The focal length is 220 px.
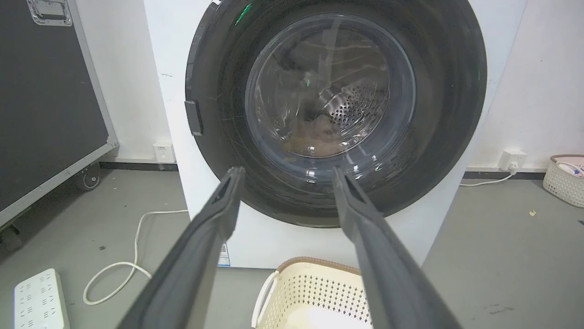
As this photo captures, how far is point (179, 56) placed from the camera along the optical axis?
0.377m

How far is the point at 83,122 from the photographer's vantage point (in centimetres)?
89.2

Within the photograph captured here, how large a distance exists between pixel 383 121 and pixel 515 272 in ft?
2.222

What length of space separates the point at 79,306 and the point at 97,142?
697 mm

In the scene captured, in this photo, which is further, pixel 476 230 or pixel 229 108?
pixel 476 230

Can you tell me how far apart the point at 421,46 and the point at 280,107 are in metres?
0.263

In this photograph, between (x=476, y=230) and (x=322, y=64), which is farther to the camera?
(x=476, y=230)

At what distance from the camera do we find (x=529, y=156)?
104.4 centimetres

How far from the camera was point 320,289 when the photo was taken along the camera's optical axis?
0.537 metres

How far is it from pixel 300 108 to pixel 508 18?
1.221 feet

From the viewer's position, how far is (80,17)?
2.706ft

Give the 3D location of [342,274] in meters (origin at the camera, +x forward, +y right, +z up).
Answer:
(0.502, 0.115, -0.260)

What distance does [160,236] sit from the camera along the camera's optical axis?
763 millimetres

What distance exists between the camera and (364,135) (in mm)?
477

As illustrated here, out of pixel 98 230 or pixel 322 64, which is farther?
pixel 98 230

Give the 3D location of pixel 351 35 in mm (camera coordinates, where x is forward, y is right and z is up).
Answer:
(370, 101, 208)

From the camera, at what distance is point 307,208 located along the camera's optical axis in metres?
0.470

